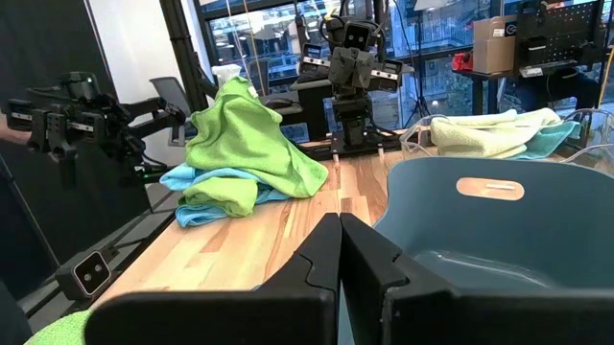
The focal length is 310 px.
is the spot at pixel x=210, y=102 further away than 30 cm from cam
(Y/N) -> Y
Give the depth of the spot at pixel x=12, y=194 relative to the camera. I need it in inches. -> 72.7 in
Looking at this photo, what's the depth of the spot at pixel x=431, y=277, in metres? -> 0.063 m
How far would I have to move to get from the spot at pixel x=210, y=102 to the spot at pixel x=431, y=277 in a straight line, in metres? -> 0.762 m
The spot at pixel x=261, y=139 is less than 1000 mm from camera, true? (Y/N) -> Y
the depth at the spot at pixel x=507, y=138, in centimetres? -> 52.5 cm
